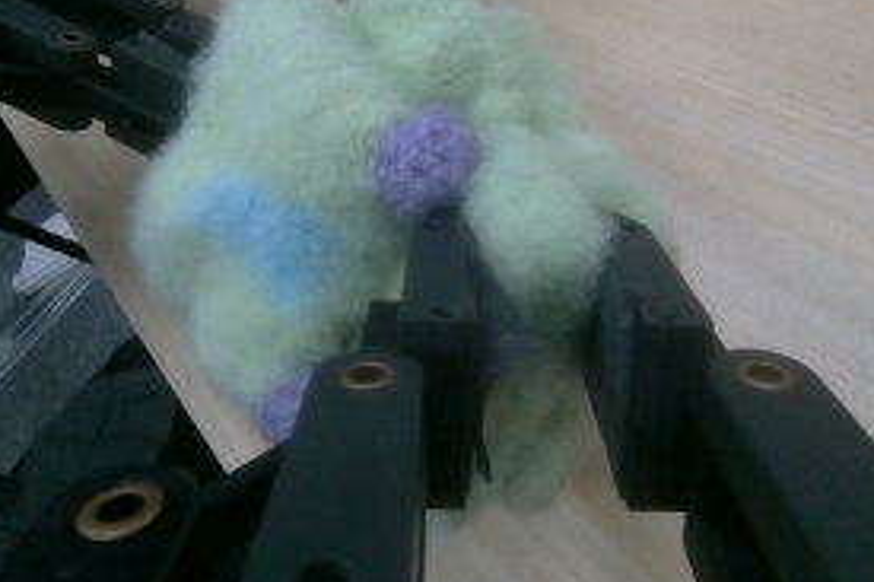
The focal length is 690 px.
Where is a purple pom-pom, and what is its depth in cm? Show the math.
Location: (424, 160)
Edges: (377, 183), (474, 135)
Apparent size = sqrt((474 - 377)**2 + (183 - 135)**2) = 108 px
Actual size ~ 1.4 cm
Depth = focal length * actual size / apparent size = 690 * 1.4 / 108 = 8.9 cm
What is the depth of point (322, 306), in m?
0.092
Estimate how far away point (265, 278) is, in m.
0.093
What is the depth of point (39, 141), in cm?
31.2
